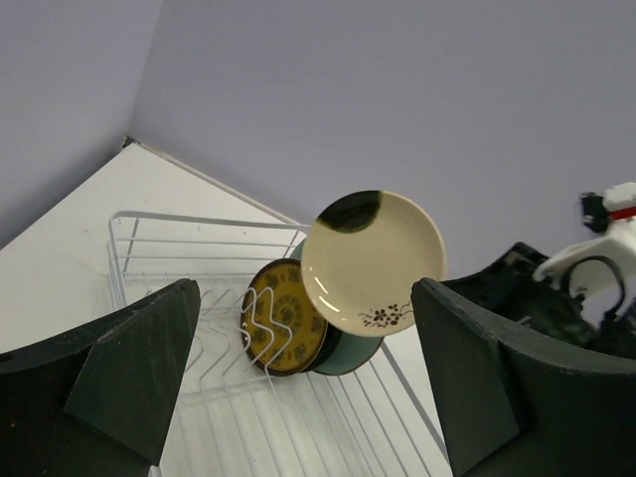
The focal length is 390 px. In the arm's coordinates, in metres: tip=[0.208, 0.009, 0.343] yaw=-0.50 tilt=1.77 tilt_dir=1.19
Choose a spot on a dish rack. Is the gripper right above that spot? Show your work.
Dish rack: pixel (243, 421)
Going straight down, the gripper lands: below the image
Gap right in the image ≈ 0.093 m
Gap up in the image ≈ 0.126 m
Image right, in the arm's axes = (cos(yaw), sin(yaw)) = (cos(-0.50), sin(-0.50)) = (0.878, -0.479)
Image up, in the arm's axes = (-sin(yaw), cos(yaw)) = (0.479, 0.878)
Move = gap right × image right + gap up × image up = 0.093 × (0.878, -0.479) + 0.126 × (0.479, 0.878) = (0.142, 0.066) m
Target = tip + move = (0.208, 0.009) + (0.142, 0.066) = (0.350, 0.075) m
Distance to move = √(0.142² + 0.066²) = 0.157 m
Lined up (within 0.02 m)? 0.157 ≥ 0.02, so no
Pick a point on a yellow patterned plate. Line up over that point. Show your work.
Yellow patterned plate: pixel (288, 352)
Going straight down, the gripper lands: below the image
Gap right in the image ≈ 0.117 m
Gap up in the image ≈ 0.195 m
Image right, in the arm's axes = (cos(yaw), sin(yaw)) = (cos(-0.50), sin(-0.50)) = (0.878, -0.479)
Image up, in the arm's axes = (-sin(yaw), cos(yaw)) = (0.479, 0.878)
Move = gap right × image right + gap up × image up = 0.117 × (0.878, -0.479) + 0.195 × (0.479, 0.878) = (0.196, 0.115) m
Target = tip + move = (0.208, 0.009) + (0.196, 0.115) = (0.404, 0.124) m
Distance to move = √(0.196² + 0.115²) = 0.227 m
Lined up before the move (within 0.02 m)? 0.227 ≥ 0.02, so no
